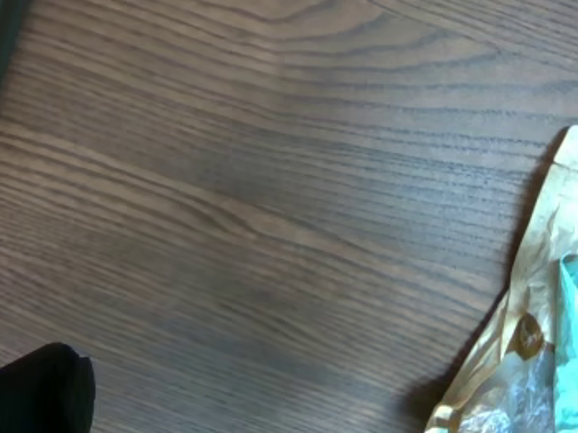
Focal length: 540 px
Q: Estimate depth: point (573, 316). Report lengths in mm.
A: around 225 millimetres
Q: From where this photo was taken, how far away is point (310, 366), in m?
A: around 0.294 metres
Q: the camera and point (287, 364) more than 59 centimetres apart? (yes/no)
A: no
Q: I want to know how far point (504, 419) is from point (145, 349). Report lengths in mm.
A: around 189 millimetres
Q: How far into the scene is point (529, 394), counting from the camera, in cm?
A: around 25.1 centimetres
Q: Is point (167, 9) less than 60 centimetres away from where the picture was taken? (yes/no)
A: yes
